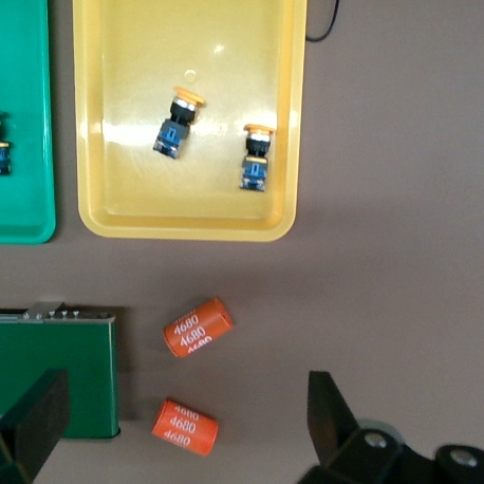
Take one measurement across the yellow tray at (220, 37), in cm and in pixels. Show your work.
Real size ≈ 26.2 cm
Edges: (76, 108), (300, 108)
Apparent size = 300 - 76 = 224 px
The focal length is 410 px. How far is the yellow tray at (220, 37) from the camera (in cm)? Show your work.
Distance from the camera = focal length × real size / apparent size = 410 × 26.2 / 224 = 48.0 cm
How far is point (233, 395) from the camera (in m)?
0.565
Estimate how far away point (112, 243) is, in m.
0.532
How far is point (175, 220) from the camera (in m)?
0.520
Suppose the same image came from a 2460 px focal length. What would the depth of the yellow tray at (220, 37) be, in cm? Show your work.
Distance from the camera = focal length × real size / apparent size = 2460 × 26.2 / 224 = 287.7 cm
